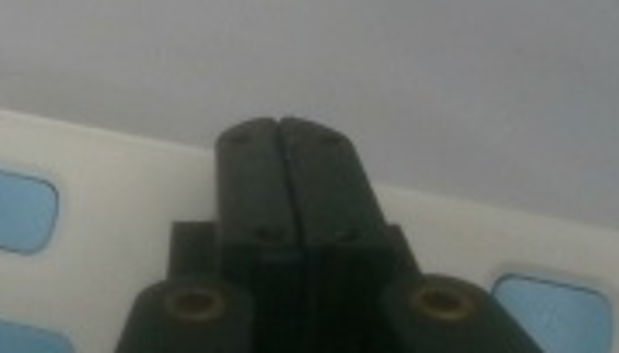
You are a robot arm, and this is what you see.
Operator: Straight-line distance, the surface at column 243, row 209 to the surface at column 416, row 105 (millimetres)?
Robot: 78mm
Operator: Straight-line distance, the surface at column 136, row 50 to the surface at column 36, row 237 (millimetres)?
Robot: 52mm
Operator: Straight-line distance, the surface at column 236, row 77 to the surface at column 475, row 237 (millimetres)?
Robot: 57mm
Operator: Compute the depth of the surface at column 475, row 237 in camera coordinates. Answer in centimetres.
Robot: 11.8cm
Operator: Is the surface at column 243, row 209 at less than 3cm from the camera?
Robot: no
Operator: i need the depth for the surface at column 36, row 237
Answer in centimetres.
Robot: 10.8cm
